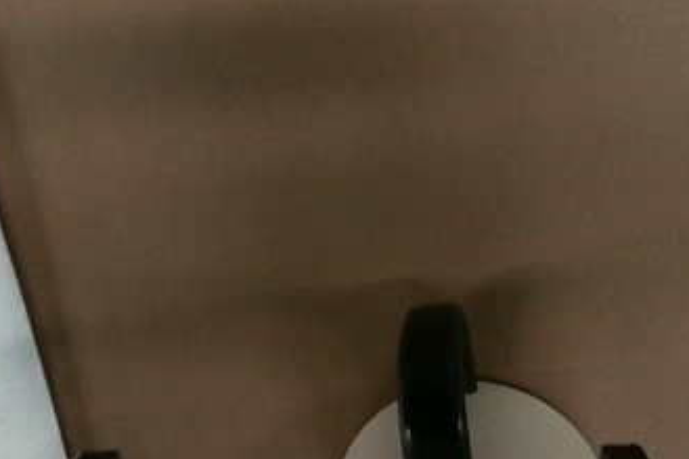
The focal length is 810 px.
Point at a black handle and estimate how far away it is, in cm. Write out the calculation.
Pixel: (438, 401)
Endpoints: (398, 404), (465, 404)
Apparent size = 465 - 398 = 67 px
Physical size ≈ 1.6 cm
Distance = focal length × physical size / apparent size = 810 × 1.6 / 67 = 19.3 cm
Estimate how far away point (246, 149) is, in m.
0.251
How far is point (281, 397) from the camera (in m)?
0.267
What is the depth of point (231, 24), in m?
0.243
